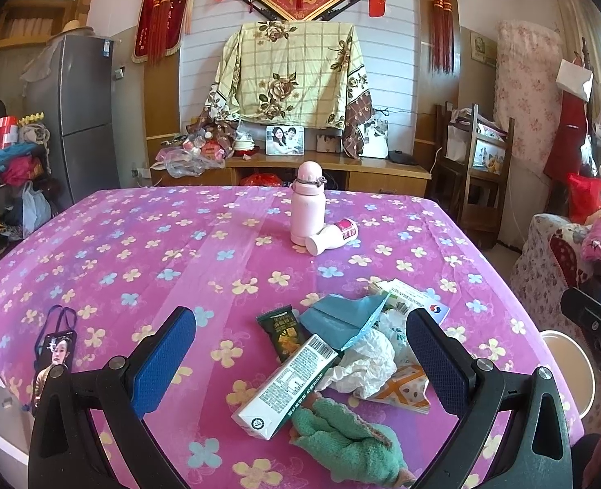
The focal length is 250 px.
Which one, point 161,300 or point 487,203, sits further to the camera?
point 487,203

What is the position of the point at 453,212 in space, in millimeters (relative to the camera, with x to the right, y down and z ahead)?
(970, -201, 1377)

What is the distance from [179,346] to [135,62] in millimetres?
2328

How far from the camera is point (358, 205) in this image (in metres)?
0.739

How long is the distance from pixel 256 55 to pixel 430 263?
1.585m

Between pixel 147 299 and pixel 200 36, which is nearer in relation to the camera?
pixel 147 299

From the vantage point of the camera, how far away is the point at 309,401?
0.211 metres

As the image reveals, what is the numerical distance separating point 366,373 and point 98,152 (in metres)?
2.001

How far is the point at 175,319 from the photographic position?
9.4 cm

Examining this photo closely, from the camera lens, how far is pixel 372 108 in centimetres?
142.5

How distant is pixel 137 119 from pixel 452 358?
7.589ft

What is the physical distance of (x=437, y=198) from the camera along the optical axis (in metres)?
1.652

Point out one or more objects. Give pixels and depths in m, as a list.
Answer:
- crumpled white tissue (366, 365): 0.223 m
- white bottle (331, 236): 0.488 m
- teal folded paper (345, 320): 0.272 m
- pink flask (307, 208): 0.478 m
- dark green snack wrapper (282, 333): 0.298 m
- white barcoded carton (288, 388): 0.202 m

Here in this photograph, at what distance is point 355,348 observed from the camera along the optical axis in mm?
246

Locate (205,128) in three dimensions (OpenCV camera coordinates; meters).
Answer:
(-0.621, -0.756, 1.435)

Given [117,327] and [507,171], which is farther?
[507,171]

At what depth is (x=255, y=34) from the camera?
3.893 ft

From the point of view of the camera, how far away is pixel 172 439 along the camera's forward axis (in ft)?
0.578
